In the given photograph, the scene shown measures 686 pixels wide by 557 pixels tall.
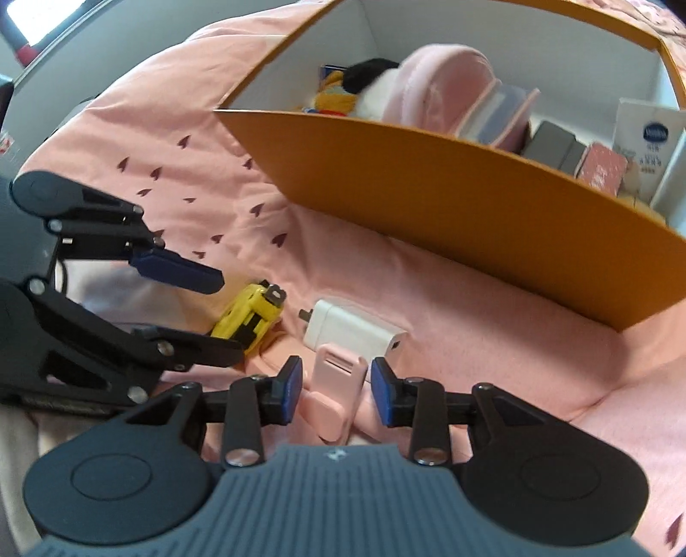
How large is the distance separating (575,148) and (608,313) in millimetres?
95

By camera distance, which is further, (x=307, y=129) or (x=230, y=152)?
(x=230, y=152)

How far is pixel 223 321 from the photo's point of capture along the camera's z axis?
0.187m

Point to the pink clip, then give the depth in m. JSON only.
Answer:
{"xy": [335, 396], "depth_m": 0.139}

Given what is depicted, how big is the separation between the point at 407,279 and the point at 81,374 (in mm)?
188

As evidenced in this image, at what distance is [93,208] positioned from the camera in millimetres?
131

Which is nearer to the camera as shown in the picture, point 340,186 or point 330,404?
point 330,404

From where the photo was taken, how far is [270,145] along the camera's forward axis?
19.0 centimetres

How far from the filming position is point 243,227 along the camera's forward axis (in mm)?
278

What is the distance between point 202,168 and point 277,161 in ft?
0.353

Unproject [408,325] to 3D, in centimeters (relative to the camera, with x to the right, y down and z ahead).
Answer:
(4.3, 2.3, 19.5)

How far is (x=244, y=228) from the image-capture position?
0.277 m

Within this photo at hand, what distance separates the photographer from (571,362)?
0.145 m

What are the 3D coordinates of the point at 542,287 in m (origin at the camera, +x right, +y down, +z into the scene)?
(0.120, -0.001, 0.162)

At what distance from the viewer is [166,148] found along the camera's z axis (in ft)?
0.848

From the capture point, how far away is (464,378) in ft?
0.551

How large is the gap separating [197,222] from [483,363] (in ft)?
0.801

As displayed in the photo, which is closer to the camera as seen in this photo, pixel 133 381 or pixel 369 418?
pixel 133 381
